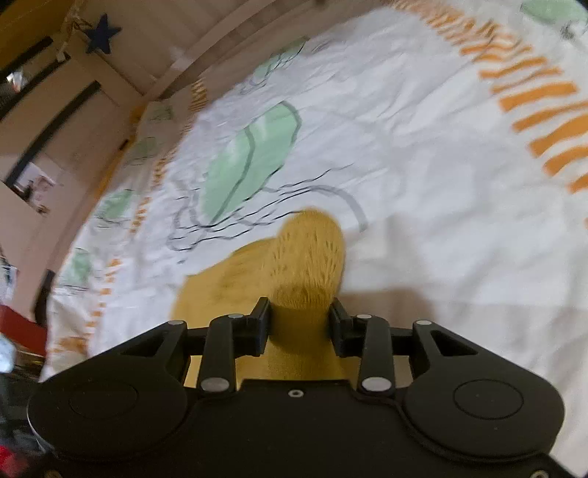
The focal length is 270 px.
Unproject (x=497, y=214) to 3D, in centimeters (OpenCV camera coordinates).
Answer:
(12.0, -1.6, 13.2)

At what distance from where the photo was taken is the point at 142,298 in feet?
1.173

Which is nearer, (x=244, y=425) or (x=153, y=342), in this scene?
(x=244, y=425)

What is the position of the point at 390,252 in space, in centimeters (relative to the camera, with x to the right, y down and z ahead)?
(5.8, 0.7, 16.5)

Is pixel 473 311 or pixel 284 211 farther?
pixel 284 211

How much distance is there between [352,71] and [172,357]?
409mm

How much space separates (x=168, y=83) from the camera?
1.022m

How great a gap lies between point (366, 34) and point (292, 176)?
1.227ft

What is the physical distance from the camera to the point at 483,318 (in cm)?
11.0

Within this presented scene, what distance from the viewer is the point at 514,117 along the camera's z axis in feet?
0.497

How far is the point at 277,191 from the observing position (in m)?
0.291

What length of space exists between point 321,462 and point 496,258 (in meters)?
0.137

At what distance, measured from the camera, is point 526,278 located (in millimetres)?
104

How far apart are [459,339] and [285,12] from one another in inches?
45.12

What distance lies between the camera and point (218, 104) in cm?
74.7

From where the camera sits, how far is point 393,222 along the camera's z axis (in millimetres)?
176

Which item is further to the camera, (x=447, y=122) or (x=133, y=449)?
(x=447, y=122)

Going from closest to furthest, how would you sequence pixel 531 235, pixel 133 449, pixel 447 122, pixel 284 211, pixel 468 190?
1. pixel 133 449
2. pixel 531 235
3. pixel 468 190
4. pixel 447 122
5. pixel 284 211

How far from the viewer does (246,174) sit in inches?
14.65

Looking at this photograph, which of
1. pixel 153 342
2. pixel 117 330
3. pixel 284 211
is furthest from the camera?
pixel 117 330

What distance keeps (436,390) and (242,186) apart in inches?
13.38

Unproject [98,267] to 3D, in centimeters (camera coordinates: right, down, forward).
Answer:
(-52.9, 6.9, 58.8)
